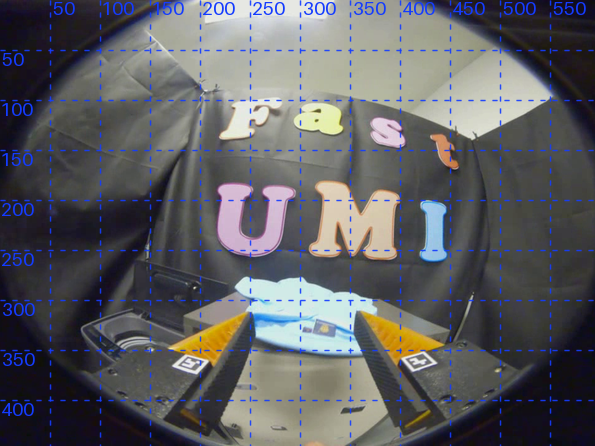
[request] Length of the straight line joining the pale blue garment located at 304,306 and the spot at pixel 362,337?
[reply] 21.4 centimeters
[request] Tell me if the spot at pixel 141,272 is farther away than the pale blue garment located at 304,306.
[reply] Yes
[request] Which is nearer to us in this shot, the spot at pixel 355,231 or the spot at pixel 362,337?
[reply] The spot at pixel 362,337
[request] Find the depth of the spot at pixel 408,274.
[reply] 71.3 centimeters
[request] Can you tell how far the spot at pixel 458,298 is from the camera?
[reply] 68.1 centimeters
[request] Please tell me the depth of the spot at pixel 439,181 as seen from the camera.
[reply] 80.1 centimeters
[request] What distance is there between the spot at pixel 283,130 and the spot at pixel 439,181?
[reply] 79.5 centimeters
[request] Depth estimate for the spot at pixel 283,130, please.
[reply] 84.5 centimeters
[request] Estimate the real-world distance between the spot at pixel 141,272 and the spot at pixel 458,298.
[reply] 131.8 centimeters
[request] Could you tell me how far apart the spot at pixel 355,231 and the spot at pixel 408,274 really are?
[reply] 30.7 centimeters
